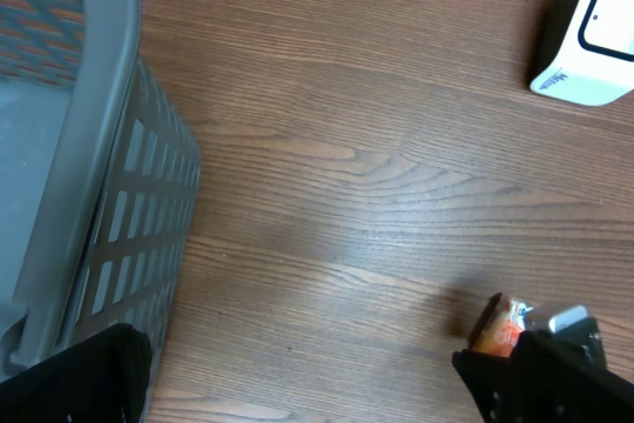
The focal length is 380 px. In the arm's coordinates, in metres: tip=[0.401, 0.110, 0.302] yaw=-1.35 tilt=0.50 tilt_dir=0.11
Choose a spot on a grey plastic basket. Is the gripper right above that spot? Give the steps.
Grey plastic basket: pixel (74, 150)
Where the gripper would land: (306, 257)
Offset right in the picture ≈ -0.075 m
Offset up in the picture ≈ 0.054 m
Picture right, in the arm's axes = (cos(yaw), sin(yaw)) = (cos(-1.35), sin(-1.35)) = (0.219, -0.976)
Picture up, in the arm's axes = (-sin(yaw), cos(yaw)) = (0.976, 0.219)
Move = offset right × picture right + offset up × picture up = -0.075 × (0.219, -0.976) + 0.054 × (0.976, 0.219) = (0.036, 0.085) m
Target = tip + move = (0.401, 0.110) + (0.036, 0.085) = (0.437, 0.195) m
Distance to move = √(0.036² + 0.085²) = 0.092 m
Lined up (within 0.02 m)? 0.092 ≥ 0.02, so no
